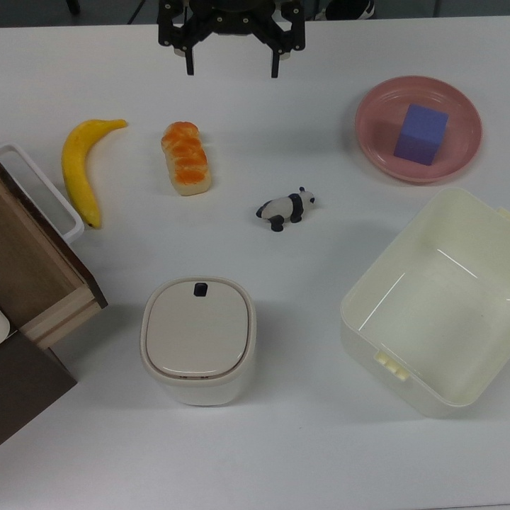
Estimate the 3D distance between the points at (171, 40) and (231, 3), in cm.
9.8
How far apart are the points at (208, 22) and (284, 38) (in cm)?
8.6
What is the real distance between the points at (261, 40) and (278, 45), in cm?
2.3
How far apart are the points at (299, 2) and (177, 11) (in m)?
0.119
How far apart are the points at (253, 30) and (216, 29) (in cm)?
3.6
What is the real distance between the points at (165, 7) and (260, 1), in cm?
9.5
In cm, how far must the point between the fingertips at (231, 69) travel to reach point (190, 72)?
4.7
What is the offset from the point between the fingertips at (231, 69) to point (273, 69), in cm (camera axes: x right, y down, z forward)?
4.7, 0.4, -1.2
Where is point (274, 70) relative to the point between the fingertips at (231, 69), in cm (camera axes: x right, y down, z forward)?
4.8, 0.5, -1.1
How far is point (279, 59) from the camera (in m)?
0.682
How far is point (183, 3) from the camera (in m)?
0.611
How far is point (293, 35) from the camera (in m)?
0.645
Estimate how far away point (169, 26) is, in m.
0.627
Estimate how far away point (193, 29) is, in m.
0.636
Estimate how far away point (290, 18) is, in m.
0.625
